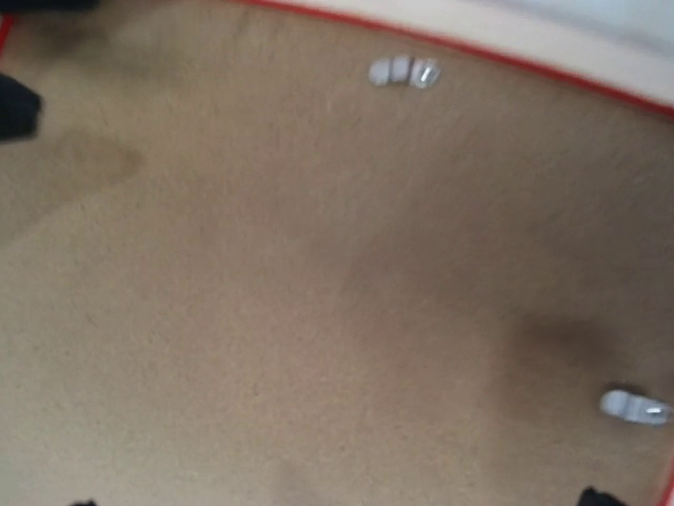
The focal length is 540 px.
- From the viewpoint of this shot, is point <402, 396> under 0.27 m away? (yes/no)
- Yes
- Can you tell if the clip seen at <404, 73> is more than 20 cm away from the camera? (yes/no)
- No
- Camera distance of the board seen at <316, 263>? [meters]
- Roughly 0.180 m
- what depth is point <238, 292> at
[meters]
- Roughly 0.184 m
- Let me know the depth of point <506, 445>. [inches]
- Roughly 6.3 in
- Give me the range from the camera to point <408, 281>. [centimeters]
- Roughly 17.2 cm
